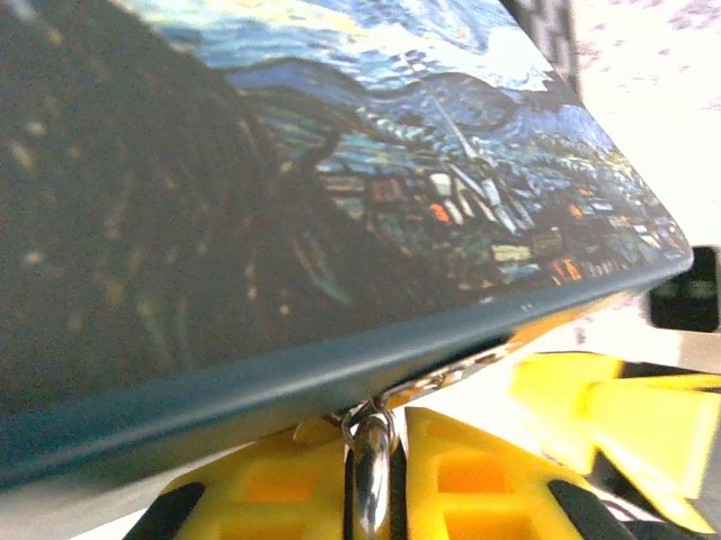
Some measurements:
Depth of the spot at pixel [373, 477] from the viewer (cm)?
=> 5.8 centimetres
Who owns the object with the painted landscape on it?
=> The photo can't show who owns it.
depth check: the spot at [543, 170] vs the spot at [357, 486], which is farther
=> The spot at [543, 170]
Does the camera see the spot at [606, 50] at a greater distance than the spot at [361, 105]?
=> Yes
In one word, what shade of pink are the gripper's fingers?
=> Yellow
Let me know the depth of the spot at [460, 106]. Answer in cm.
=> 9.0 centimetres
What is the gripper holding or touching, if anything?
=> a shiny silver metal piece
